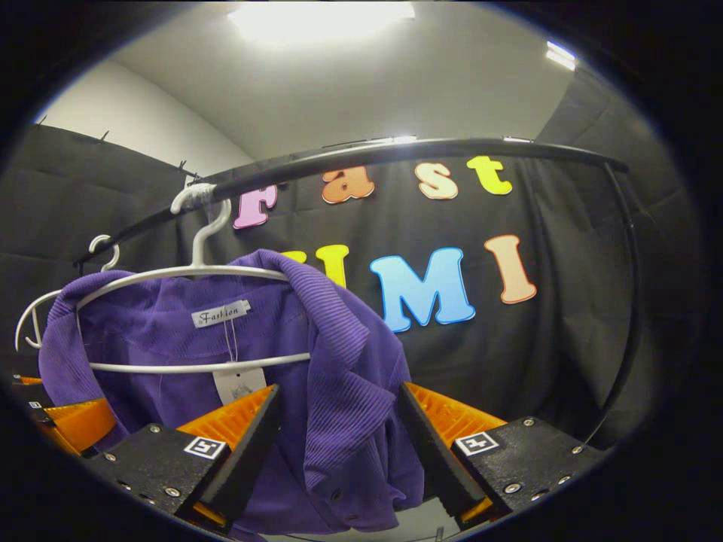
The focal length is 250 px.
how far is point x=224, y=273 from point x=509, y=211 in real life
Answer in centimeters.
109.6 cm

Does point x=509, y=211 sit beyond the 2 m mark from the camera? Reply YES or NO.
NO

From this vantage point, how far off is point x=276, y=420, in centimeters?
11.4 cm

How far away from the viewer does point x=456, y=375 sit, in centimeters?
74.4 cm

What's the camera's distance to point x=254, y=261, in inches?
8.3 in

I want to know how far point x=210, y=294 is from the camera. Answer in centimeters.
18.9 cm

